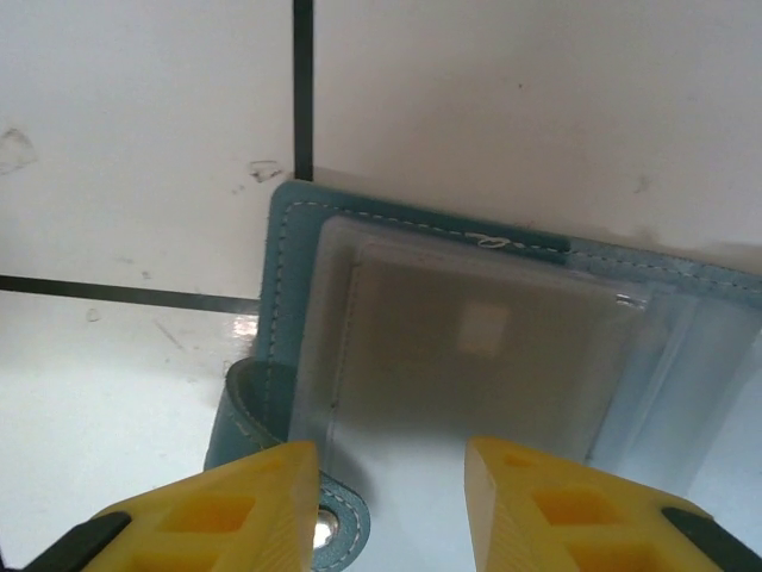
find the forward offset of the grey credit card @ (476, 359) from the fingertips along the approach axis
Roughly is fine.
1 centimetre.

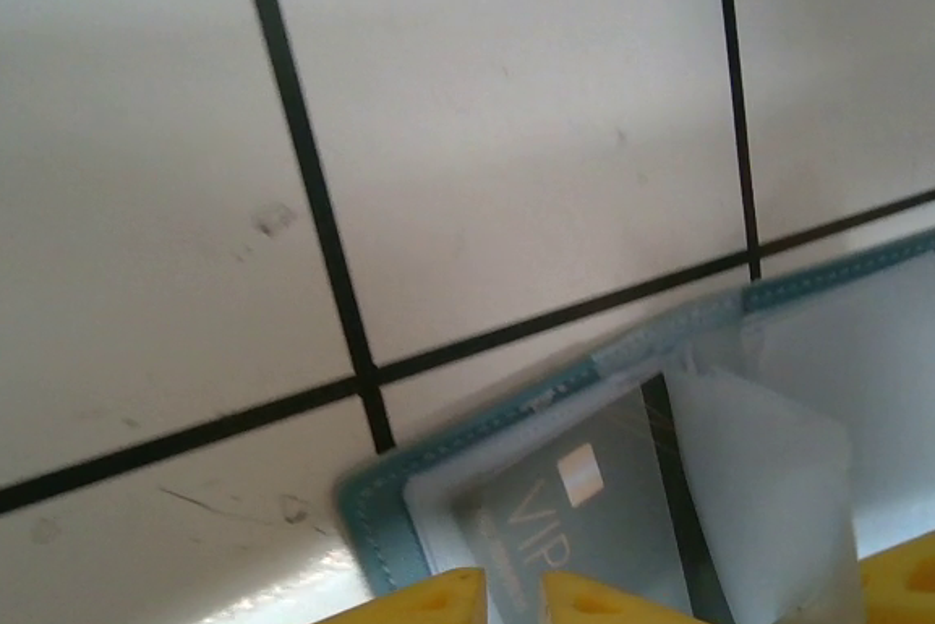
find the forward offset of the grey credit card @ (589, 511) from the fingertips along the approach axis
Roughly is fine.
4 centimetres.

